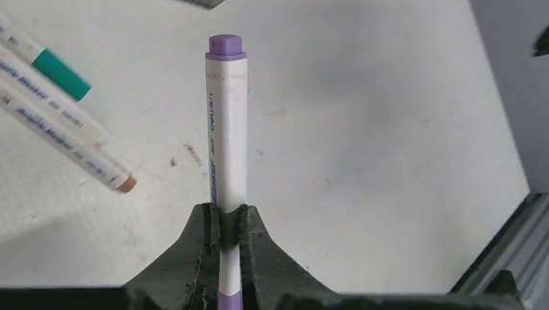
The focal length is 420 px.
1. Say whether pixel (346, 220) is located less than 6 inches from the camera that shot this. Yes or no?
No
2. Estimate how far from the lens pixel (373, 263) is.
I'd estimate 0.373 meters.
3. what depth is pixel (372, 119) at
I'd estimate 0.404 meters.
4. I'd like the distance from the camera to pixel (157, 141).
Roughly 0.254 meters from the viewpoint.
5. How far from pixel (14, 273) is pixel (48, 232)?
Roughly 0.025 meters in a straight line.
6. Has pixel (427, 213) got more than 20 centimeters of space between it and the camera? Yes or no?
Yes
